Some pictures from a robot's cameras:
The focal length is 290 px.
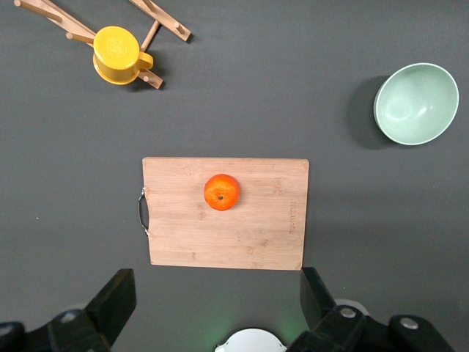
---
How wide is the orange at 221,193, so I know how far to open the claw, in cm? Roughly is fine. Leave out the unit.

7

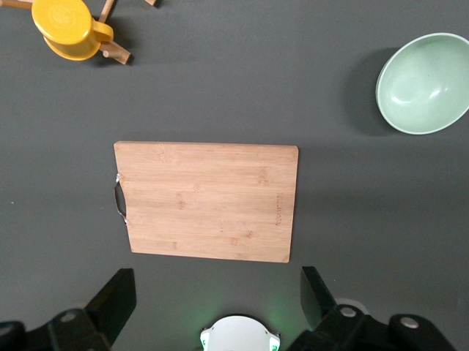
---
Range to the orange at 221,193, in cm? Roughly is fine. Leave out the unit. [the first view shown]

52

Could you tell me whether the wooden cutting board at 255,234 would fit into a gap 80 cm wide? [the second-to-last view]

Yes.

